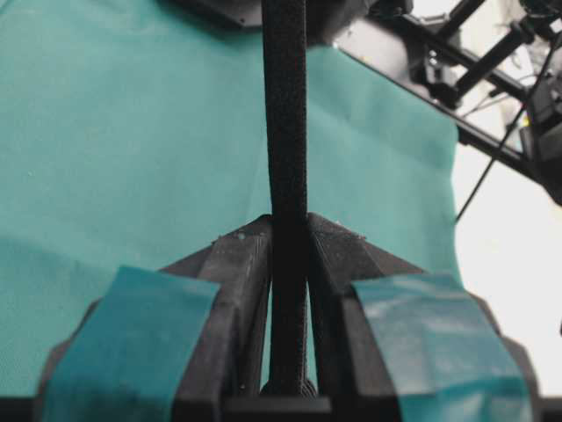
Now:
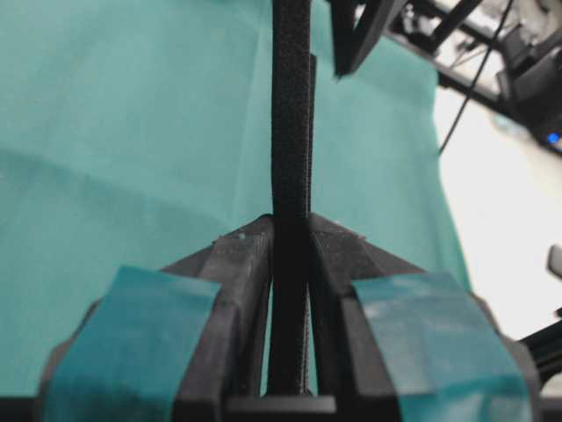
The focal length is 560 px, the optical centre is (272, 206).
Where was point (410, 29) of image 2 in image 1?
[433, 79]
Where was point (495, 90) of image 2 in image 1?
[518, 147]
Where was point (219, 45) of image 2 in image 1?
[228, 105]
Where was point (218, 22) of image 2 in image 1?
[228, 79]
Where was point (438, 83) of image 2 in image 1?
[458, 140]
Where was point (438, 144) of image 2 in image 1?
[455, 212]
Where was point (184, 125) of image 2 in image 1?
[184, 199]
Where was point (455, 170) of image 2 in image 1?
[471, 238]
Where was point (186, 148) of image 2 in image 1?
[184, 226]
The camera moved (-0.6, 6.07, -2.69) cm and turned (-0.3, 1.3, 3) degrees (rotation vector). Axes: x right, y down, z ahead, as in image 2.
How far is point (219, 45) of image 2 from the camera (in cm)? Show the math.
Same point in image 1: (228, 105)
Lens distortion: small
Corrected for the turn = (228, 105) rotated by (0.3, -1.3, -3) degrees = (210, 105)
Shift in y = 105 - 45 = 60 px
Pixels from centre = 105 - 206 = -101 px
Depth = (focal length × move down - pixels from centre × move ahead) / shift = (560 × 6.07 - (-101) × (-2.69)) / 60 = (3399.2 - 271.69) / 60 = 3127.51 / 60 = 52.1 cm
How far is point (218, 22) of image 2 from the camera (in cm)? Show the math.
Same point in image 1: (228, 79)
Lens distortion: small
Corrected for the turn = (228, 79) rotated by (0.3, -1.3, -3) degrees = (208, 78)
Shift in y = 78 - 22 = 56 px
Pixels from centre = 78 - 206 = -128 px
Depth = (focal length × move down - pixels from centre × move ahead) / shift = (560 × 6.07 - (-128) × (-2.69)) / 56 = (3399.2 - 344.32) / 56 = 3054.88 / 56 = 54.6 cm
